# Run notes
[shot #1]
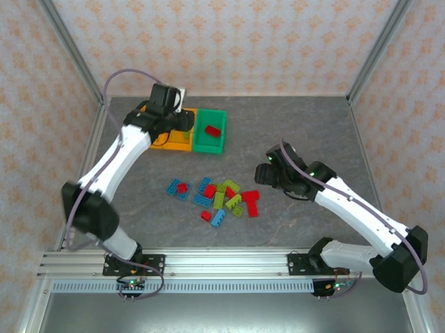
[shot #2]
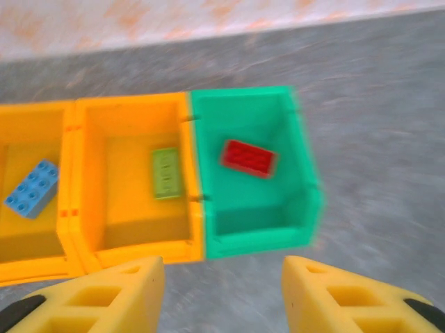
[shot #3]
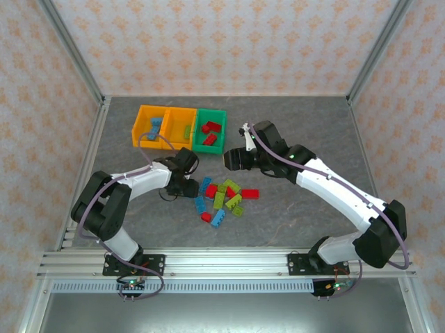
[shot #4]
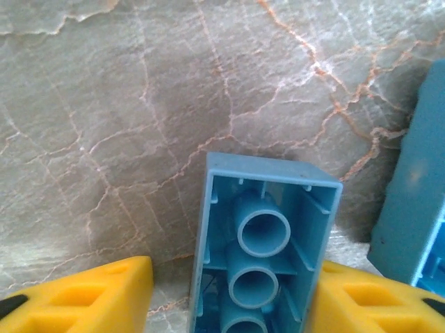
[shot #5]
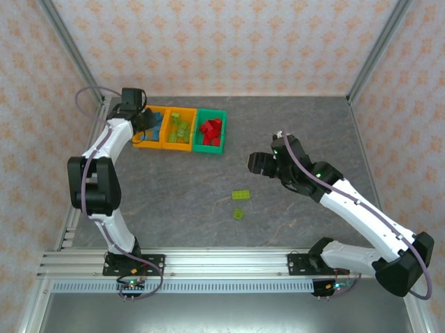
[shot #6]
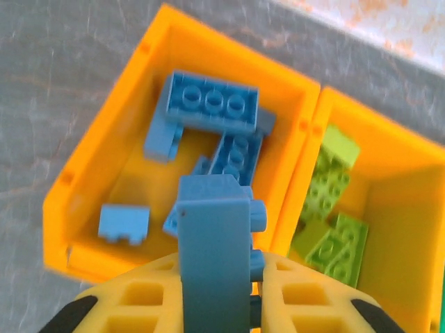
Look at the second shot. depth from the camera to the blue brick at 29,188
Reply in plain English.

Relative to the camera, the blue brick at 29,188 sits at a depth of 12.2 inches.

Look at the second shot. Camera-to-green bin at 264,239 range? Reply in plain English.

Looking through the camera, the green bin at 264,239 is about 11.6 inches away.

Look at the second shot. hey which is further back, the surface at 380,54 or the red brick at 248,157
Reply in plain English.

Comparing the red brick at 248,157 and the surface at 380,54, the more distant object is the surface at 380,54.

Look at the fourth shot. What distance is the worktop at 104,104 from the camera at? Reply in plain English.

The range from the camera to the worktop at 104,104 is 3.1 inches.

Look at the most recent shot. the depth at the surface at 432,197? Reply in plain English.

The surface at 432,197 appears at a camera distance of 7.8 inches.

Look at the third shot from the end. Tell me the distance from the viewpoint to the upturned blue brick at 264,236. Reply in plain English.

Looking through the camera, the upturned blue brick at 264,236 is about 2.9 inches away.

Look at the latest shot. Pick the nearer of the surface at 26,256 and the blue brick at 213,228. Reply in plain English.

Looking at the surface at 26,256 and the blue brick at 213,228, what sits nearer the lens is the blue brick at 213,228.

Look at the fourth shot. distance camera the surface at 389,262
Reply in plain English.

The surface at 389,262 appears at a camera distance of 3.2 inches.

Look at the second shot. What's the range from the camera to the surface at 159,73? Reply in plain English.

The surface at 159,73 sits 15.9 inches from the camera.

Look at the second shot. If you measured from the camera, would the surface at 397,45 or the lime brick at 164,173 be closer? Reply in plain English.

When the surface at 397,45 and the lime brick at 164,173 are compared by distance to the camera, the closer is the lime brick at 164,173.

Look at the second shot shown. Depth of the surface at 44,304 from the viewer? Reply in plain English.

The estimated depth of the surface at 44,304 from the camera is 2.4 inches.

